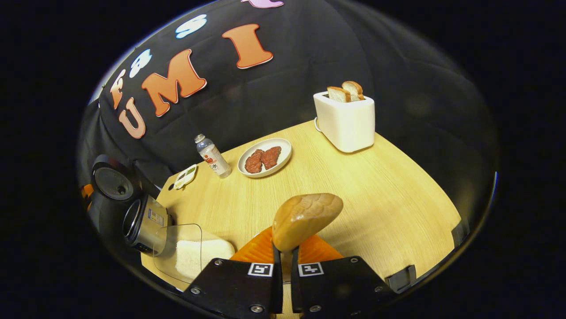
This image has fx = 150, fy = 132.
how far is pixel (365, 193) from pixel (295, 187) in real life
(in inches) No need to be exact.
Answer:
~7 inches.
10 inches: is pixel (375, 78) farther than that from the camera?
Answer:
Yes.
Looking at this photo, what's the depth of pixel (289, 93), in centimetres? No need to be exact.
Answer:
~58 centimetres.
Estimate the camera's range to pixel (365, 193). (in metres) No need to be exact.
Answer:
~0.26 metres.
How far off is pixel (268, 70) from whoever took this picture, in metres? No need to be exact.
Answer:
~0.50 metres.
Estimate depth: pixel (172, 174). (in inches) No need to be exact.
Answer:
~31 inches.
